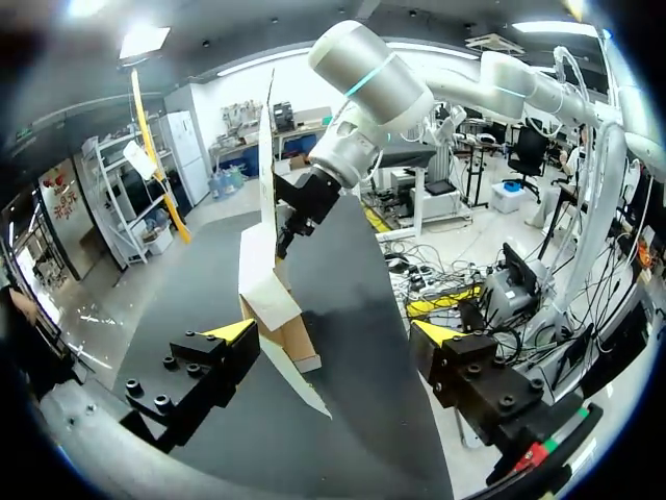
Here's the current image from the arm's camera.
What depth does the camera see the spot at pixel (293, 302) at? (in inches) Roughly 7.0 inches.
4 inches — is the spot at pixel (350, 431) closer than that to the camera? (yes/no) No.
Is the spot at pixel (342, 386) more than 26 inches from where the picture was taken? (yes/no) No.
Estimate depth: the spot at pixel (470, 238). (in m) Roughly 1.678 metres.
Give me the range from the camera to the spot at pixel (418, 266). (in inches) Roughly 60.2 inches.
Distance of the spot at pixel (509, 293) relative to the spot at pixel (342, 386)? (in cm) Roughly 96.1 centimetres.
